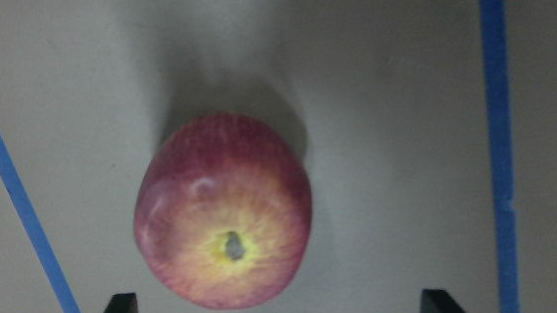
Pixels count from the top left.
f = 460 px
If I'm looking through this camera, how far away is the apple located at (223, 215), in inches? around 6.7 inches
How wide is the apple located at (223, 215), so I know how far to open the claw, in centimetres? around 6.8 centimetres
